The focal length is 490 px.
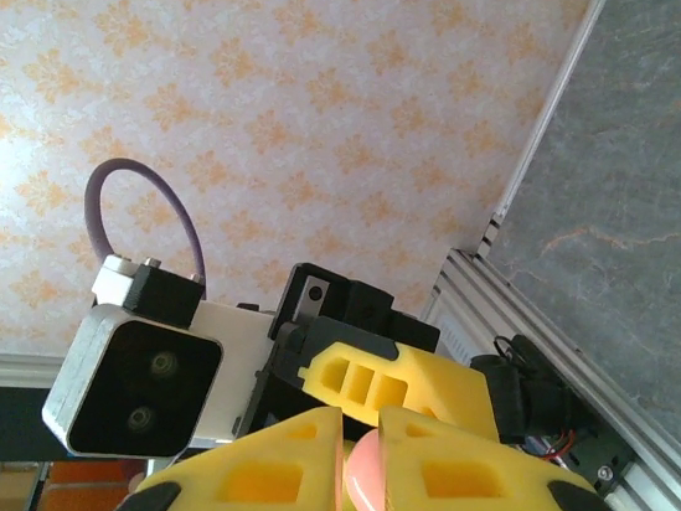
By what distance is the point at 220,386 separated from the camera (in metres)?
0.190

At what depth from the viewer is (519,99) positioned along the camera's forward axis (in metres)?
0.706

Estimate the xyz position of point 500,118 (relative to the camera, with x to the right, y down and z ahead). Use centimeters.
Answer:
(24.0, -20.6, 71.3)

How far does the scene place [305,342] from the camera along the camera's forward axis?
0.171 meters

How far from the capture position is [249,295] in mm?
749

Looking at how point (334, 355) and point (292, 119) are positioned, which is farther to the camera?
point (292, 119)

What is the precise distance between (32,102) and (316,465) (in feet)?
2.077

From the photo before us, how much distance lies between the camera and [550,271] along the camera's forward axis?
59.5 centimetres

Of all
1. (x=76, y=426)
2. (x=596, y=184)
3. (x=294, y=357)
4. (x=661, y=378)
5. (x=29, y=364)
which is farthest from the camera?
(x=29, y=364)

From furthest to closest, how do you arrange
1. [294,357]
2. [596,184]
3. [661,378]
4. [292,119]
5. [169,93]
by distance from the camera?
1. [292,119]
2. [169,93]
3. [596,184]
4. [661,378]
5. [294,357]

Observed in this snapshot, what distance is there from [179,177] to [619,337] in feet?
1.816

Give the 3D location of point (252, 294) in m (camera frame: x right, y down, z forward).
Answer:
(-0.134, 0.060, 0.749)

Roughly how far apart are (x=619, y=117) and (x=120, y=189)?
0.609 meters

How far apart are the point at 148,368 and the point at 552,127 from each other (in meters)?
0.618

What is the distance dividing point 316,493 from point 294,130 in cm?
61.8

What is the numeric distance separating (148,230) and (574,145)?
0.564 m

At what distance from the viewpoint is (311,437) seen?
78 millimetres

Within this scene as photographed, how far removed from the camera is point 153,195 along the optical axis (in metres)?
0.641

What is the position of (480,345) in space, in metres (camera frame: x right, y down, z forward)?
(0.203, 0.130, 0.696)

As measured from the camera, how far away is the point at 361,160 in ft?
2.264

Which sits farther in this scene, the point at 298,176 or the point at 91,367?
the point at 298,176

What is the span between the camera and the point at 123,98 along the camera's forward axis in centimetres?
57.7

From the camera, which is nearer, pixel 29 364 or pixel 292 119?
pixel 292 119
